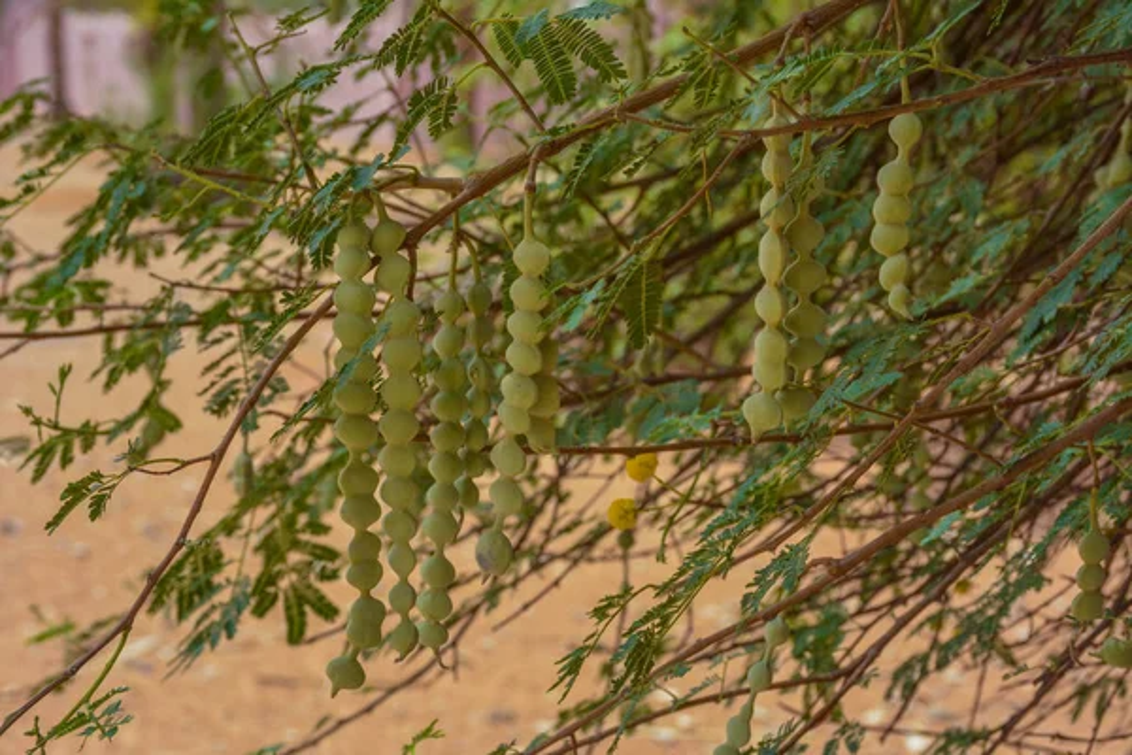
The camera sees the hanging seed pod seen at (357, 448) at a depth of 31.8 in.
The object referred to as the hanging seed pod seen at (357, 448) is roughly 6.1 in long.
